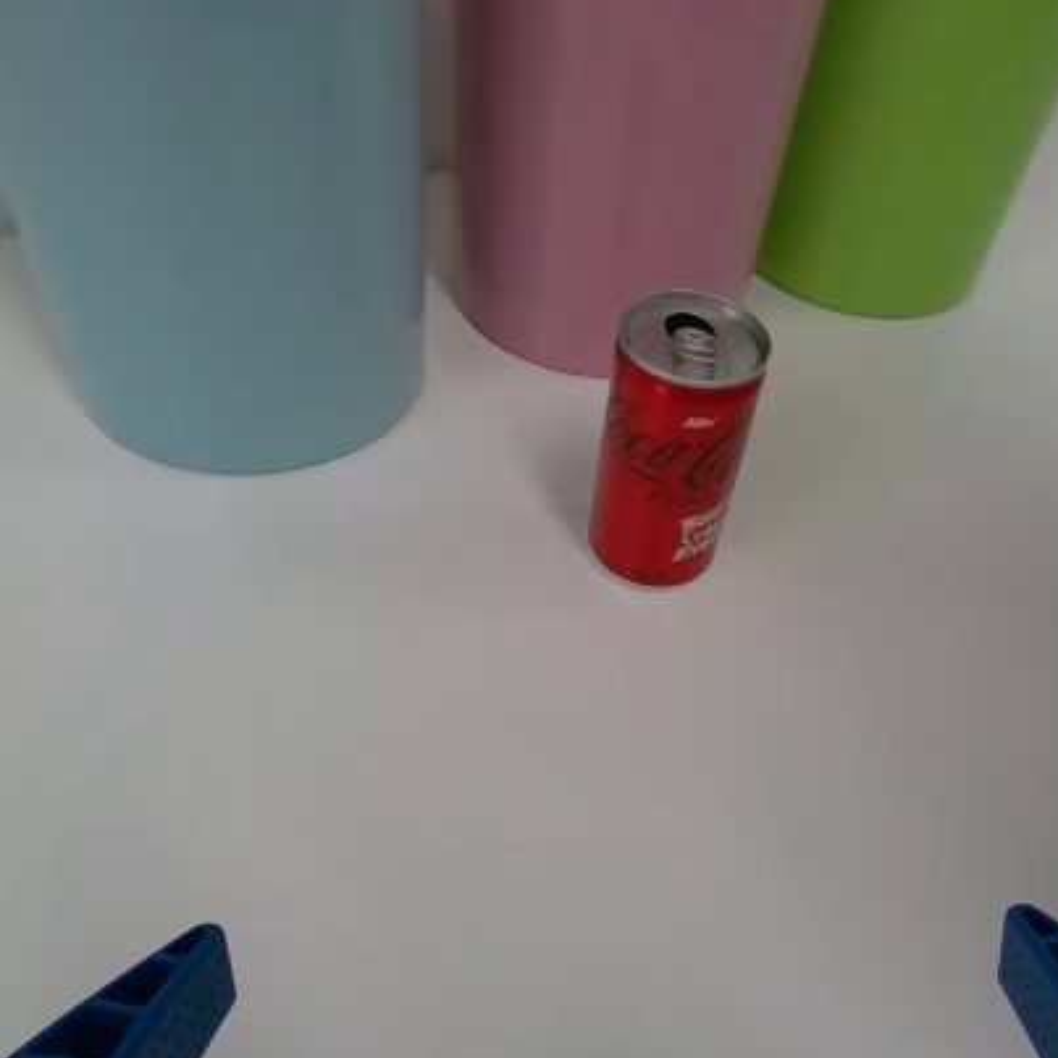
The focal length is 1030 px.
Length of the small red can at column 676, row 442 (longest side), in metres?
0.111
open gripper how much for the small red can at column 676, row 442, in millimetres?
49
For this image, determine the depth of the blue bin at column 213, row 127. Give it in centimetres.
30.7
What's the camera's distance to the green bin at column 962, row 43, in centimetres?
43.9
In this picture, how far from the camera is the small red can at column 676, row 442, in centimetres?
34.8
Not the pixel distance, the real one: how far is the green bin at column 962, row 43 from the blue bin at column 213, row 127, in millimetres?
316
